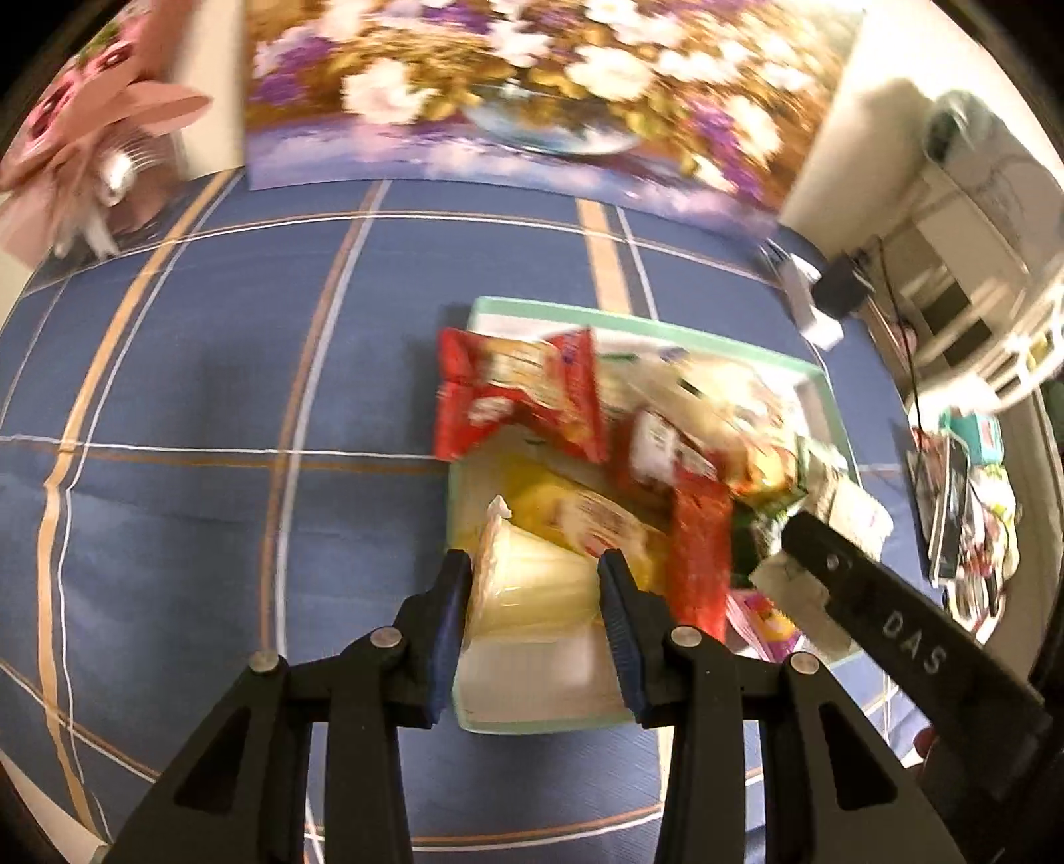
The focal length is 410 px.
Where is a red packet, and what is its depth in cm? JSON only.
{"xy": [497, 382], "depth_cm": 17.6}
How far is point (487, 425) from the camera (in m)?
0.189
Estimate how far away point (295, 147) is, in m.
0.267
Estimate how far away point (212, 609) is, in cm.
16.0
